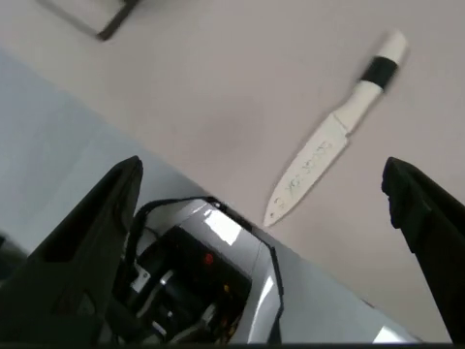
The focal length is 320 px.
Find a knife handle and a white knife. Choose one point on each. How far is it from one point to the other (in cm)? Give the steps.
Knife handle: at (376, 78), depth ≈ 26.3 cm
White knife: at (328, 141), depth ≈ 26.4 cm
Difference across the image ≈ 6.6 cm
Depth difference = 26.4 - 26.3 = 0.1 cm
Straight-line distance = √(difference across the image² + depth difference²) = √(6.6² + 0.1²) = 6.6 cm
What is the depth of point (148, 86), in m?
0.311
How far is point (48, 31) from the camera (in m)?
0.342
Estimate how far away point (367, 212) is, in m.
0.262
